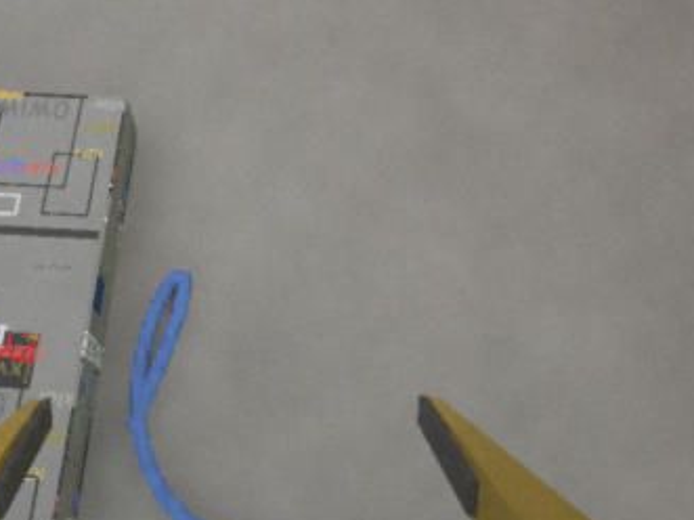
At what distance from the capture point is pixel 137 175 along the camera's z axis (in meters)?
0.301

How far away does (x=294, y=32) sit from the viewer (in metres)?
0.343

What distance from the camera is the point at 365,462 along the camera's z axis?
0.272m

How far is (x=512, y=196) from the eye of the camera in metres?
0.324

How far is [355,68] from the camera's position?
0.339 m

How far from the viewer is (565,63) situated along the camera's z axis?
357 mm

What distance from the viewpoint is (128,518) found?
0.821 ft

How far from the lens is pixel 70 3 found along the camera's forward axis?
0.331m
